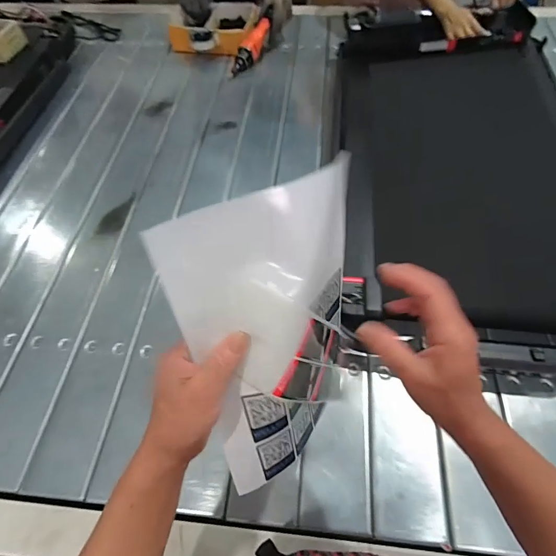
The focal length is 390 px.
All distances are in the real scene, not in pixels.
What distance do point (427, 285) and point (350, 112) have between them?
73.9cm

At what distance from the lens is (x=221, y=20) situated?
4.332ft

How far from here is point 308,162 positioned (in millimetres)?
941

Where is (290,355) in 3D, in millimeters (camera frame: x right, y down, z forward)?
(10, 63, 318)

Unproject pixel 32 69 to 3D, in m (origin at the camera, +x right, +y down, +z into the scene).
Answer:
(-0.708, -0.603, 1.130)

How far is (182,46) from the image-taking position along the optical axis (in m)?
1.27

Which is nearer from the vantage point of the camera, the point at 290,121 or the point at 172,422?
the point at 172,422

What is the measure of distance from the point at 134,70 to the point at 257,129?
55.3 centimetres

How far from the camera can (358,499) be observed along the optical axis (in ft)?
1.77

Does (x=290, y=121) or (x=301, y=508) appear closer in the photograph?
(x=301, y=508)

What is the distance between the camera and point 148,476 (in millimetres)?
279

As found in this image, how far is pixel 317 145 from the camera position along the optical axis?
38.81 inches

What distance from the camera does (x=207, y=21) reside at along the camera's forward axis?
128.8 centimetres

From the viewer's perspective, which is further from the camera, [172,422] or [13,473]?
[13,473]

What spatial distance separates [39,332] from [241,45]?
100.6 centimetres

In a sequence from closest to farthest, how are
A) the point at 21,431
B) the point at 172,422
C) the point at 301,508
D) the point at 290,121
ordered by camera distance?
1. the point at 172,422
2. the point at 301,508
3. the point at 21,431
4. the point at 290,121

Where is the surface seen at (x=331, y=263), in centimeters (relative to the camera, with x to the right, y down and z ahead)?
(4.7, -1.3, 34.5)

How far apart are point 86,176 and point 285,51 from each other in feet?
2.46

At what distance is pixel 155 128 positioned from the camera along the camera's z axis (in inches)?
41.26

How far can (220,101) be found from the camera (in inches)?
43.63

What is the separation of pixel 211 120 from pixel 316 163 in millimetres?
331

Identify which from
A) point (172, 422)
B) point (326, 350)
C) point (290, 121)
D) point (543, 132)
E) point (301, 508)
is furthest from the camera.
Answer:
point (290, 121)

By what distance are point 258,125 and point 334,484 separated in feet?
2.79
